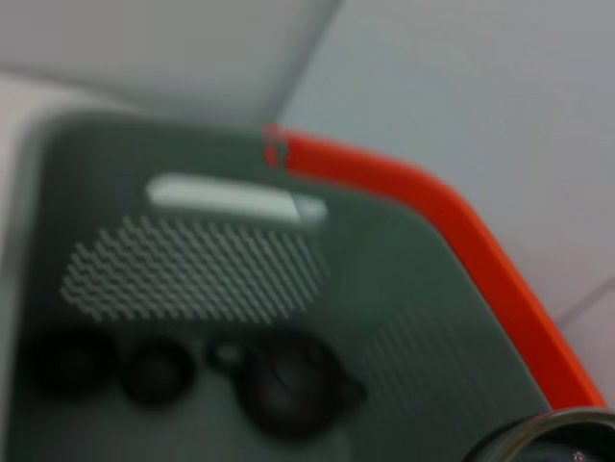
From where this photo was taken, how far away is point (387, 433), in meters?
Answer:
0.378
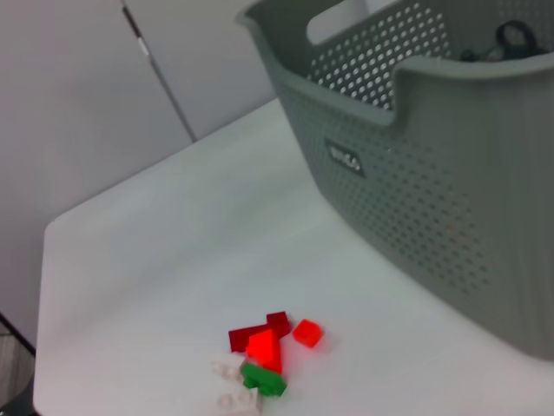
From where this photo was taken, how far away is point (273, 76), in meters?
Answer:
0.427
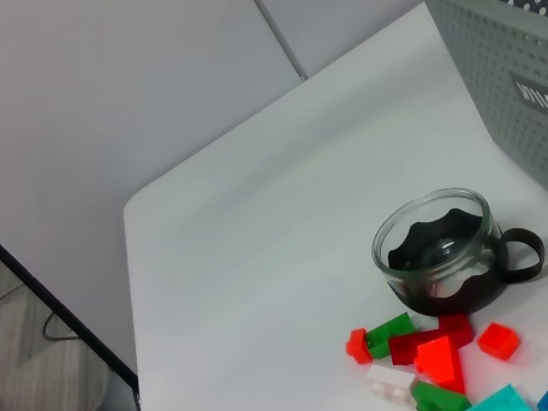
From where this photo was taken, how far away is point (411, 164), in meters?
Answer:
0.578
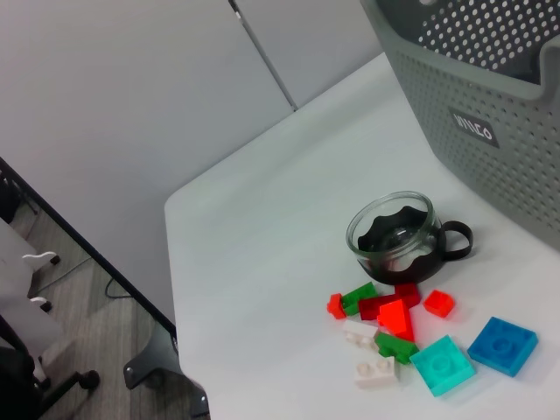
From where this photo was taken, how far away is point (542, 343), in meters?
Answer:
0.346
